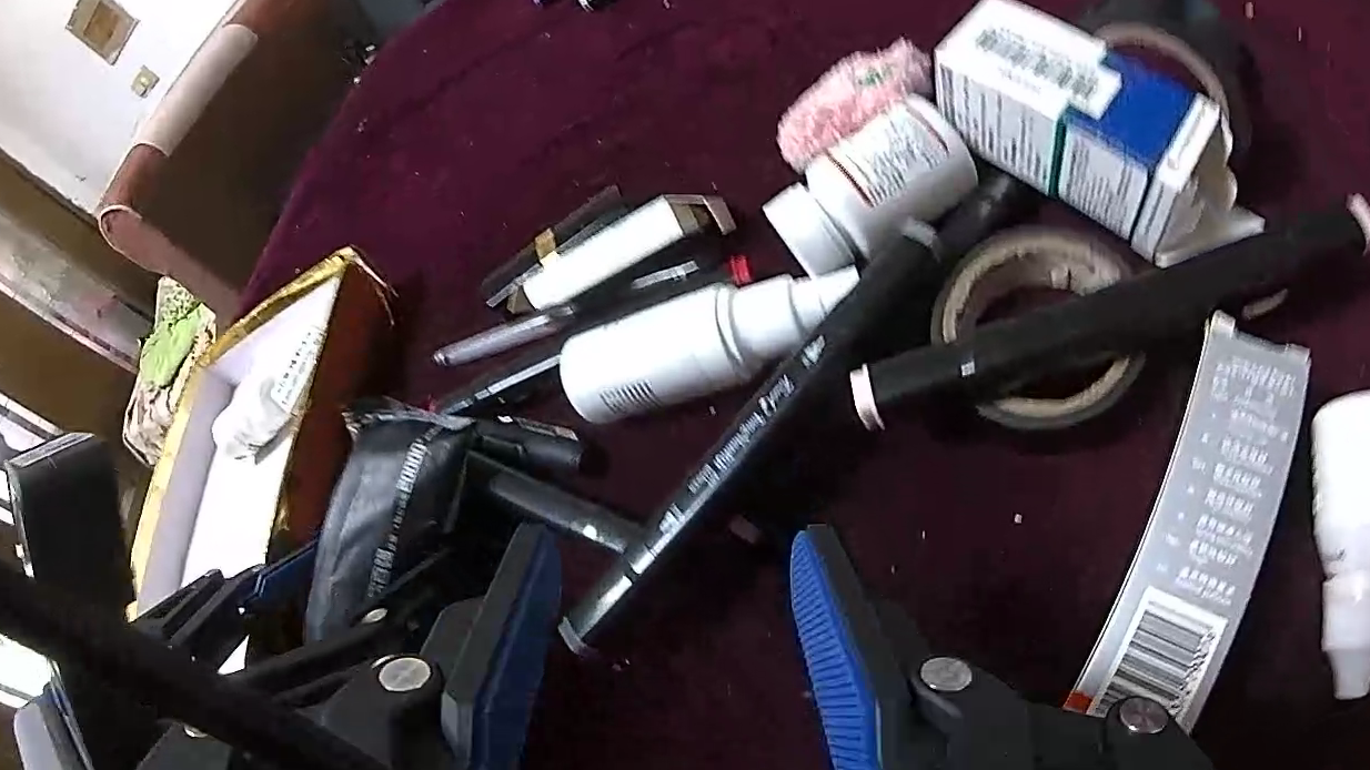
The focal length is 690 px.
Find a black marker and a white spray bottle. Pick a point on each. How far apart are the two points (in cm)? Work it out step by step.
Black marker: pixel (773, 398), depth: about 16.6 cm
White spray bottle: pixel (695, 343), depth: about 18.4 cm
Gap in the image plane: about 2.3 cm
Depth gap = 18.4 - 16.6 = 1.8 cm
Straight-line distance = sqrt(gap in the image plane^2 + depth gap^2) = sqrt(2.3^2 + 1.8^2) = 2.9 cm
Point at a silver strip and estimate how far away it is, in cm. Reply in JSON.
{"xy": [1217, 498], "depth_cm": 9.7}
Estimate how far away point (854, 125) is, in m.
0.184
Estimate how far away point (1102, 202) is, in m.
0.140
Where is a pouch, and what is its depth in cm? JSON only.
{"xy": [384, 509], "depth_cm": 20.7}
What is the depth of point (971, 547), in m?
0.145
